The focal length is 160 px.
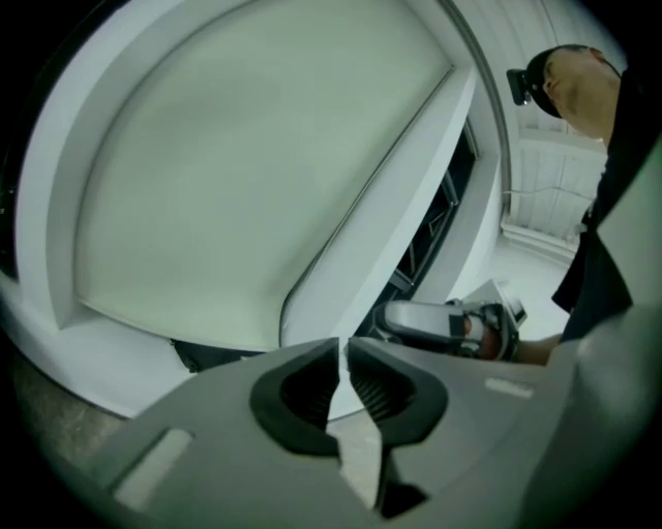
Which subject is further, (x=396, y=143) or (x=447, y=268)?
(x=447, y=268)

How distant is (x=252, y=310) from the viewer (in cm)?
47.6

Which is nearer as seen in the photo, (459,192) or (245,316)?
(245,316)

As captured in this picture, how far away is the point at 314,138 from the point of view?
36.6 cm

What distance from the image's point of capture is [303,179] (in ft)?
1.323

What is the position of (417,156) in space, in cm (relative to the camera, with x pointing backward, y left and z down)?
(-44.2, -28.2, -37.0)

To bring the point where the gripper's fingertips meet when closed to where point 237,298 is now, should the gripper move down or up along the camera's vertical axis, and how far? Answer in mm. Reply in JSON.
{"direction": "down", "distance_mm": 54}

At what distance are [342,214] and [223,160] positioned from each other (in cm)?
40.8

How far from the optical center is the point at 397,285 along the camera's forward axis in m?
1.057

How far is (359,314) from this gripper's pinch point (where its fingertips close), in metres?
0.361

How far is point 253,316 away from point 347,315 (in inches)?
12.60

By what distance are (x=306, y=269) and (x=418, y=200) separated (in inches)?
18.30

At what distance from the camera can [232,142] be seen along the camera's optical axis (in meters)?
0.268

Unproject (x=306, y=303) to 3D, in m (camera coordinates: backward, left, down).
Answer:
(-0.567, 0.110, 0.153)

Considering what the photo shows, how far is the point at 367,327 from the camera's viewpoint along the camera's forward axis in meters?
1.200

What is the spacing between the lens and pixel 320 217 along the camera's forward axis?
49.8cm

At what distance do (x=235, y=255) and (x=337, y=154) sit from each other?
42.2 cm

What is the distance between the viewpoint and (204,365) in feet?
1.067

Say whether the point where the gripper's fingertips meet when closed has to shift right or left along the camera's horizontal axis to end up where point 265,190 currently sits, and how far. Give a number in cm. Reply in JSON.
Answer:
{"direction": "left", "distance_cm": 18.9}

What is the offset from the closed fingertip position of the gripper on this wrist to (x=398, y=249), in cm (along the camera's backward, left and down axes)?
(-32.9, -17.7, -9.2)

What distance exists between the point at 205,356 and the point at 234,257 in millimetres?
316

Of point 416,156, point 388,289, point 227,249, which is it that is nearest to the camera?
point 227,249

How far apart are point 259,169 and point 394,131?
545 mm

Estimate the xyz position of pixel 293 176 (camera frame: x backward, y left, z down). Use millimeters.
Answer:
(-383, 116, -236)

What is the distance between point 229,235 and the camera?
34.7 cm

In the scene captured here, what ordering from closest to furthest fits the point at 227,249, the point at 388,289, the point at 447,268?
the point at 227,249 → the point at 447,268 → the point at 388,289

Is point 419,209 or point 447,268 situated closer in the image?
point 419,209
